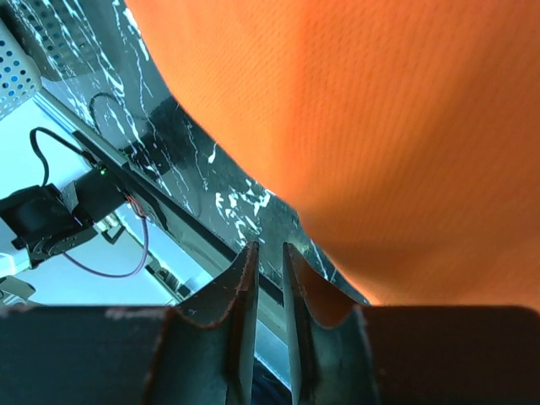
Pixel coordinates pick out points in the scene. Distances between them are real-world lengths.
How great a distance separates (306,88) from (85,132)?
0.47m

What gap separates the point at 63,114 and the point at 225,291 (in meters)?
0.52

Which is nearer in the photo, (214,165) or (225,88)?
(225,88)

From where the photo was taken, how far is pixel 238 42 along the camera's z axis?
0.08 meters

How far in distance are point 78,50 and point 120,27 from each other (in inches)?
4.08

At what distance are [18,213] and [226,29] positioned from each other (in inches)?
16.40

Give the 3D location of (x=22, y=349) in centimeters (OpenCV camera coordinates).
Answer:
(-2.4, 1.4, 3.2)

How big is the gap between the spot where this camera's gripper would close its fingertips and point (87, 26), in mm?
189

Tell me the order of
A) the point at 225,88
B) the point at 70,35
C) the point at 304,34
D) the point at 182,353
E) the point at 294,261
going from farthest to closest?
the point at 70,35, the point at 294,261, the point at 225,88, the point at 304,34, the point at 182,353

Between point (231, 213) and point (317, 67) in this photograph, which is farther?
point (231, 213)

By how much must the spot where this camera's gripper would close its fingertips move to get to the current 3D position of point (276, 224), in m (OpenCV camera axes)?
(0.004, -0.008, 0.057)

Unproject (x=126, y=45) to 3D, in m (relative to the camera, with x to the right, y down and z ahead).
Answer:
(-0.085, -0.092, 0.189)

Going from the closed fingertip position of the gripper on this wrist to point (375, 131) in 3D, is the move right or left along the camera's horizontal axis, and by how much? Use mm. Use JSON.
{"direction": "right", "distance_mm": 25}

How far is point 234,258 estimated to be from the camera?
0.397 ft

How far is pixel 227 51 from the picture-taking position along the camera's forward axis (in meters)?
0.08

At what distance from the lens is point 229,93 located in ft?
0.30

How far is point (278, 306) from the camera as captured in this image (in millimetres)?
331

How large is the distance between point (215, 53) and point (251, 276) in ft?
0.22

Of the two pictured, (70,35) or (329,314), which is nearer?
(329,314)

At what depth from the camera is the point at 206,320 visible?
0.07m

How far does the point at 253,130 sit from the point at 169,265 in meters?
0.76

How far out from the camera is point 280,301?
320 millimetres

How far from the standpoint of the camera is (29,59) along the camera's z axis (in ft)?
1.23

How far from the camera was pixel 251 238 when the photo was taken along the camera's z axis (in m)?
0.26

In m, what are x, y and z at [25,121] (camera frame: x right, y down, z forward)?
(-0.471, -0.162, 0.620)

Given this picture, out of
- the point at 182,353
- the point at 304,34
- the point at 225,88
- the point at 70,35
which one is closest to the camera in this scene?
the point at 182,353

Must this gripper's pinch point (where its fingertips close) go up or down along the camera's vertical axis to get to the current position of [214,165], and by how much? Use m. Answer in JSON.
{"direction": "up", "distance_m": 0.045}
